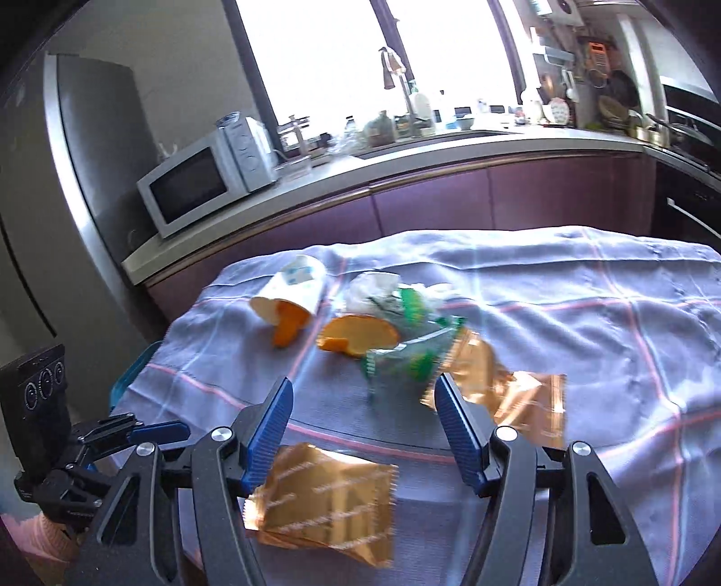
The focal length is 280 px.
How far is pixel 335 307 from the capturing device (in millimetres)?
308

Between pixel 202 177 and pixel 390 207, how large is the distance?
58.4 cm

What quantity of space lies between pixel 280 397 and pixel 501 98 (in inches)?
68.05

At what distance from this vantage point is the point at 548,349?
0.19m

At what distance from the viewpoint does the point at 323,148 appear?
986 millimetres

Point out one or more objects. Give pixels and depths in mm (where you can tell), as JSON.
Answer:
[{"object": "steel fridge", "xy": [81, 157]}, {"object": "brown packet", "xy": [508, 388], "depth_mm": 151}, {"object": "green wrapper", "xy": [414, 351], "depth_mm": 176}, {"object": "microwave", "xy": [203, 185], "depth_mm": 697}]

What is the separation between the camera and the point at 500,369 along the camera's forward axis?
0.16m

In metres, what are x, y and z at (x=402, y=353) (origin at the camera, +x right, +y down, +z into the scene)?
(0.026, 0.027, 0.177)

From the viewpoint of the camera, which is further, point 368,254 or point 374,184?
point 374,184

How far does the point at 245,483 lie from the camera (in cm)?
6.0

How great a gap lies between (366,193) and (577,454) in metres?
0.67

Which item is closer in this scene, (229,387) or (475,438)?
(475,438)

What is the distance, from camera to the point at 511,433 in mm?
71

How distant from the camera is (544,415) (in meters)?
0.13

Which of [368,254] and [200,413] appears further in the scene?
[368,254]

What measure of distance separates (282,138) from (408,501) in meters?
1.19

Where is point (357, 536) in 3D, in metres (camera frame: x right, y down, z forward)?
(-0.002, 0.118, 0.110)

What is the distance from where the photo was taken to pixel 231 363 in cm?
28.2
